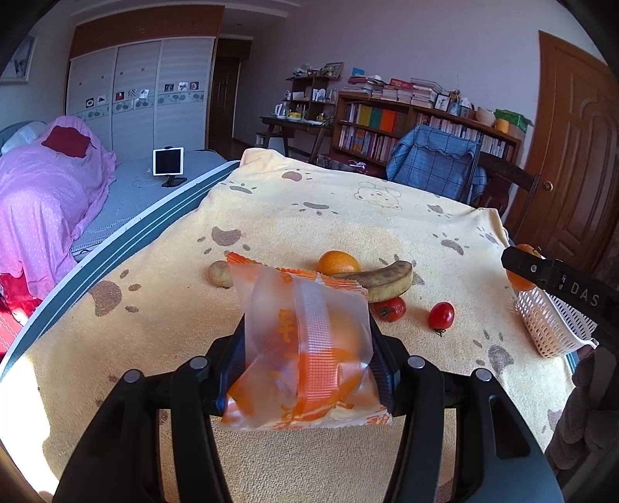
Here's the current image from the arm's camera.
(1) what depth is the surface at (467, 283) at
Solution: 28.2 centimetres
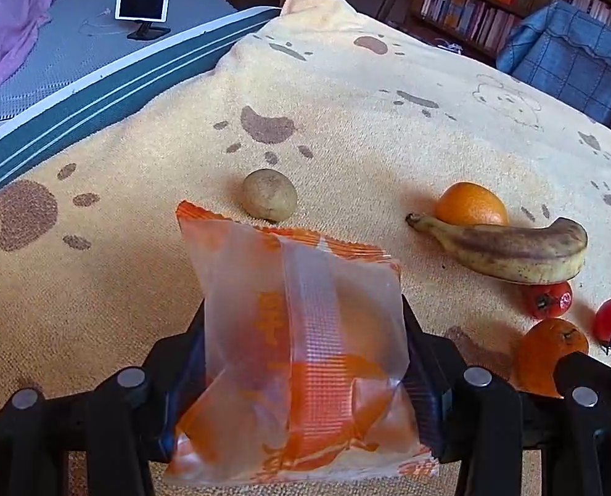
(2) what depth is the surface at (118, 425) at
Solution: 6.1 centimetres
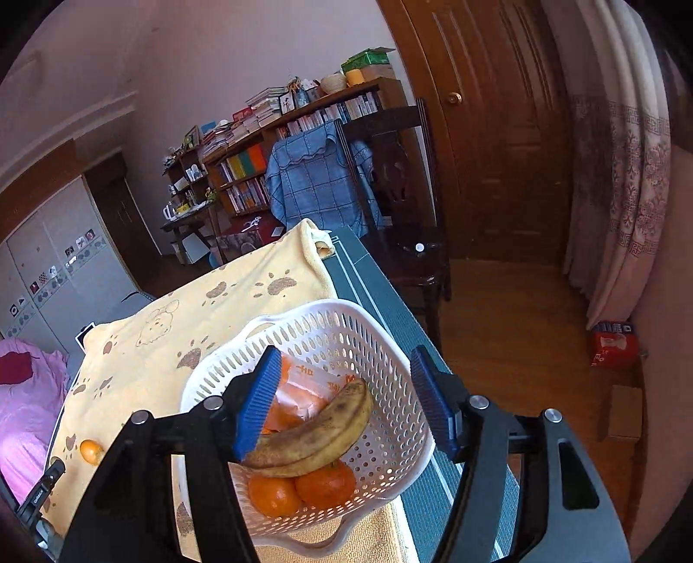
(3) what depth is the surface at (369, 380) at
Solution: 20.0 centimetres
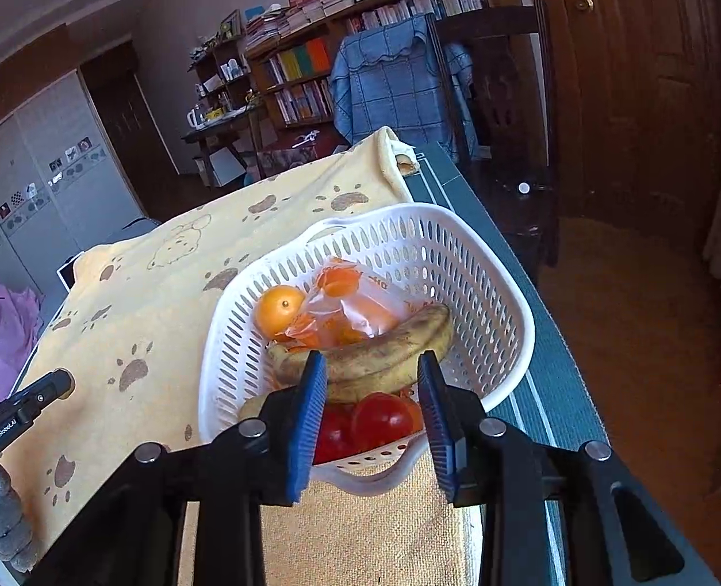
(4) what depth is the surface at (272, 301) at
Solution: 21.7 centimetres
